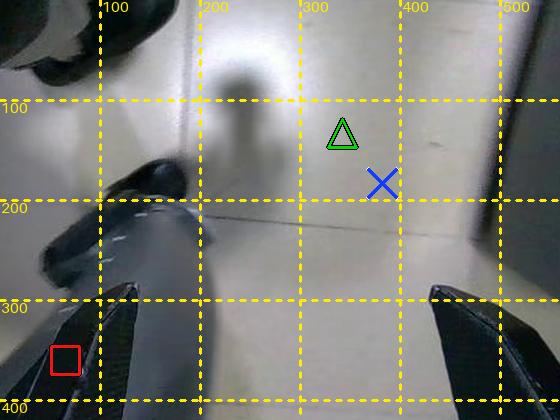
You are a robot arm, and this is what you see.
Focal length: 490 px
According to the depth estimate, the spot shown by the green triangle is 24.6 inches from the camera.
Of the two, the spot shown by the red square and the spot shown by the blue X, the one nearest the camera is the spot shown by the red square.
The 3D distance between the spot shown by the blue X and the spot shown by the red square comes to 23.3 inches.
